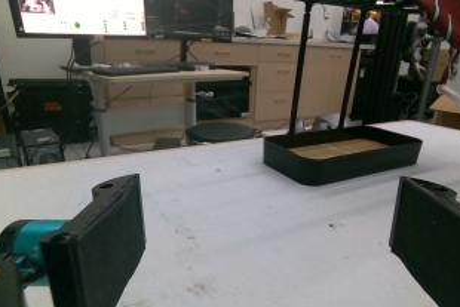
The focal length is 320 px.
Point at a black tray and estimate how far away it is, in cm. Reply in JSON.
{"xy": [343, 157], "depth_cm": 34.4}
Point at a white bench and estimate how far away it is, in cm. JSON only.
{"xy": [233, 223], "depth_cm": 26.6}
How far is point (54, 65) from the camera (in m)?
2.61
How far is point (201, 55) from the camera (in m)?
2.52
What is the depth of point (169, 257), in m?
0.22
